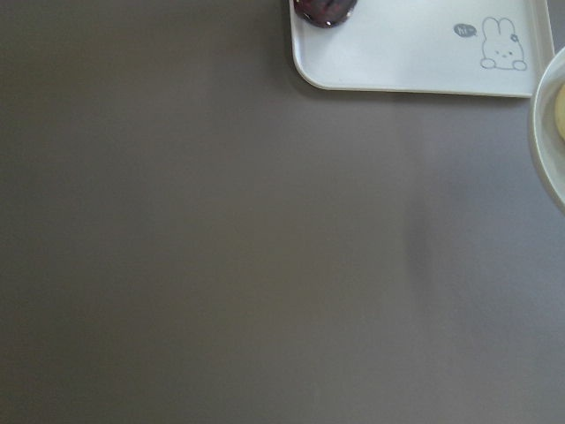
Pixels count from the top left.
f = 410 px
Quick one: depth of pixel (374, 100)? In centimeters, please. ~42.0cm
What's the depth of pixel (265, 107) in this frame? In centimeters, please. ~39.4cm
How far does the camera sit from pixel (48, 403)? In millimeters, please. ~322mm
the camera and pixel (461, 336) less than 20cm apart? no
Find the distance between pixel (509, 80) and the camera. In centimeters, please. ~45.7cm
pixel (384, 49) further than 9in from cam yes
